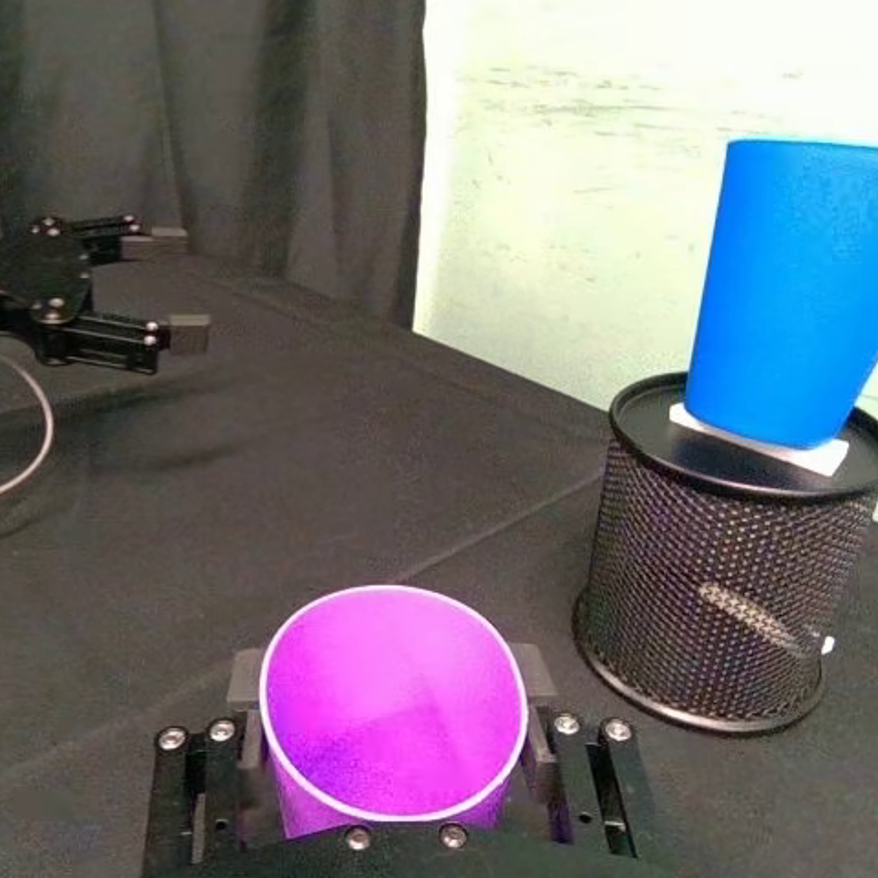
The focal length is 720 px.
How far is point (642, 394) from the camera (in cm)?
26.2
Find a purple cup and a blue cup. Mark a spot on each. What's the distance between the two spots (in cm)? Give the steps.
Purple cup: at (388, 723), depth ≈ 17.1 cm
Blue cup: at (802, 295), depth ≈ 19.4 cm
Gap across the image ≈ 15.6 cm
Depth gap = 19.4 - 17.1 = 2.3 cm
Distance = √(gap across the image² + depth gap²) = √(15.6² + 2.3²) = 15.8 cm
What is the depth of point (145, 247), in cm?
38.5
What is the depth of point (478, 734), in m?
0.160
